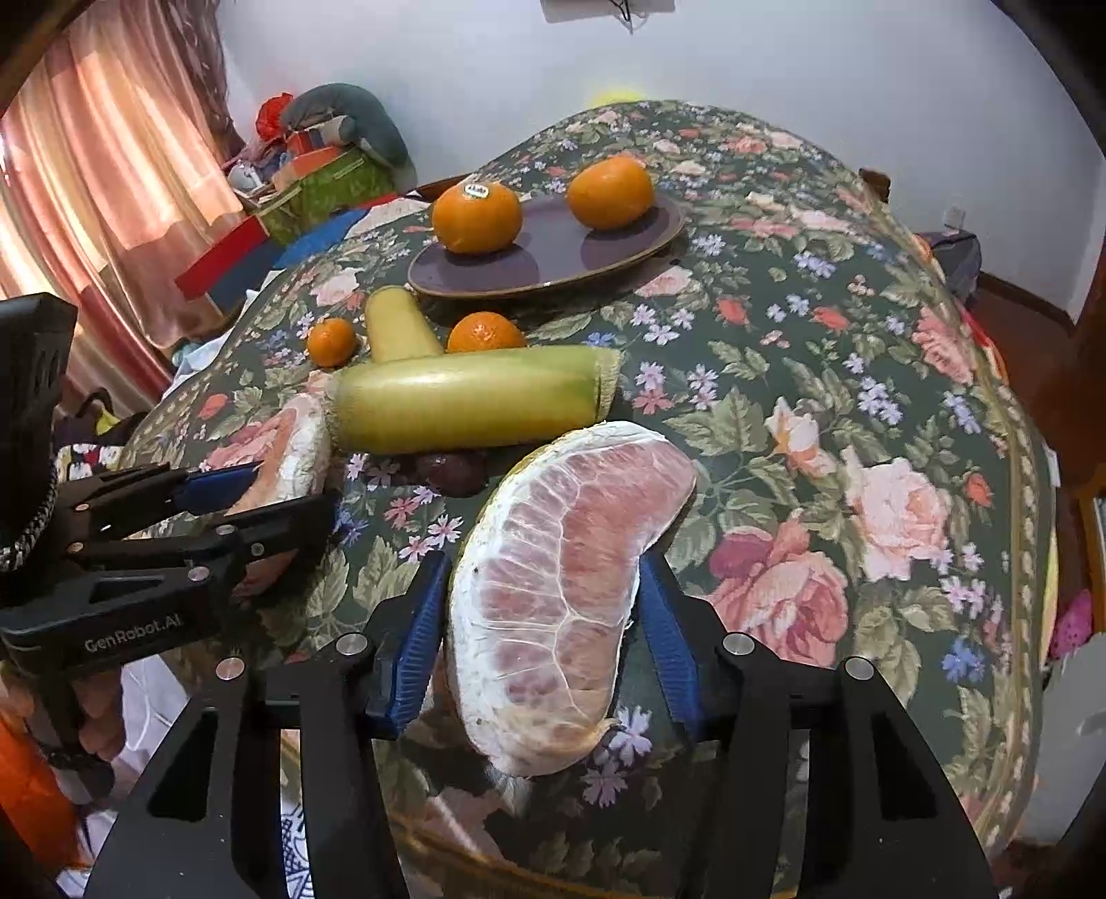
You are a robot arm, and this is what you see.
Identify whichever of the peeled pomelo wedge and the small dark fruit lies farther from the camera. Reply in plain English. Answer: I'd go with the small dark fruit.
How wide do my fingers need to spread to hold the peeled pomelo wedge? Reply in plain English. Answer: It measures about 1.9 inches.
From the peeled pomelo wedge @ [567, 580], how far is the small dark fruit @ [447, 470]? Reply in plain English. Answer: It comes to 2.9 inches.
